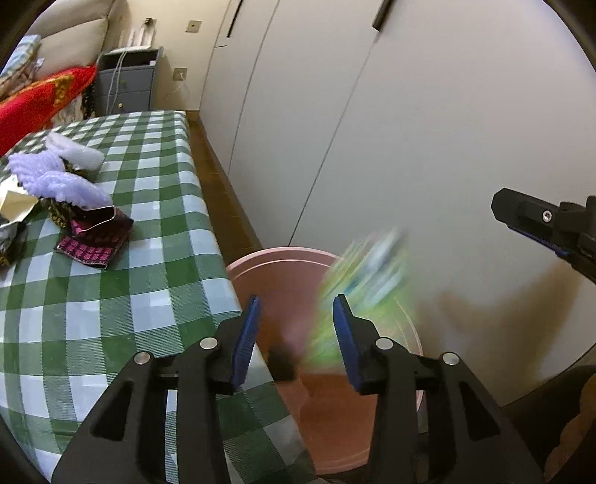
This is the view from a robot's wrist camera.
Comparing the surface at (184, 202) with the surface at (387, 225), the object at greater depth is the surface at (387, 225).
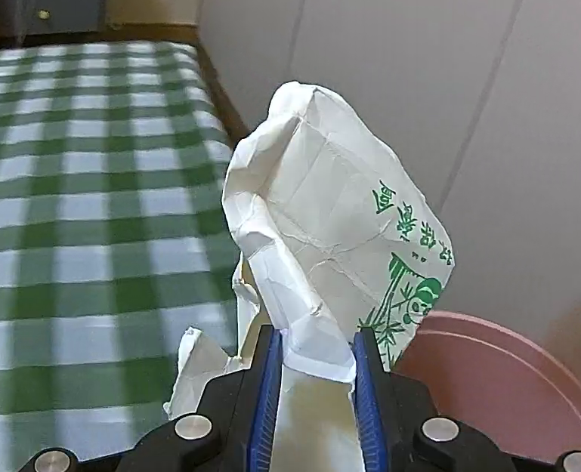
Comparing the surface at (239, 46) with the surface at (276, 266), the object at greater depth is the surface at (239, 46).
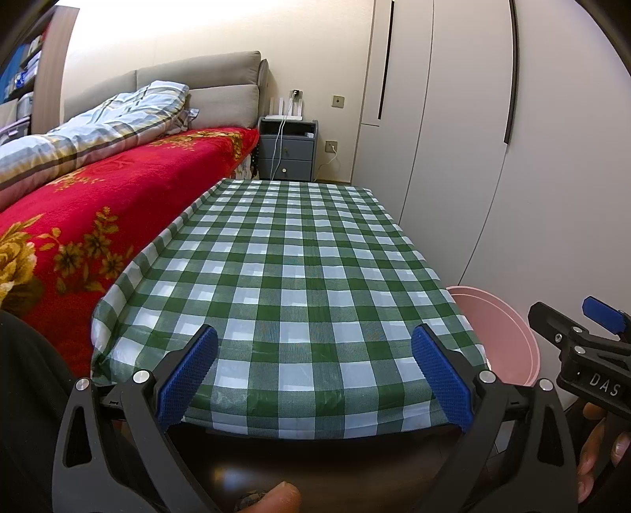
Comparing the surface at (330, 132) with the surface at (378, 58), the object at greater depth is the surface at (330, 132).
